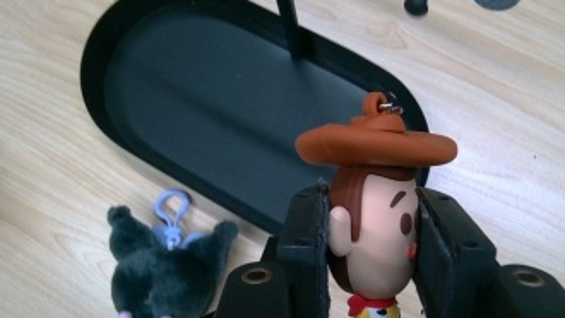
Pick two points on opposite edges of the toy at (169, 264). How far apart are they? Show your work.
Real span ~ 8.3 cm
Opposite edges: (110, 242), (216, 281)
Span in the image = sqrt((216 - 110)**2 + (281 - 242)**2) = 113 px
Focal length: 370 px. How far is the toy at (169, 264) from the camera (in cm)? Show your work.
Distance from the camera = focal length * real span / span in the image = 370 * 8.3 / 113 = 27.2 cm
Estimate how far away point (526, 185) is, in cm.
30.1
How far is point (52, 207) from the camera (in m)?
0.314
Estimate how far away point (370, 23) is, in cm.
32.6
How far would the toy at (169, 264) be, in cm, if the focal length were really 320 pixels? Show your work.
Distance from the camera = focal length * real span / span in the image = 320 * 8.3 / 113 = 23.5 cm
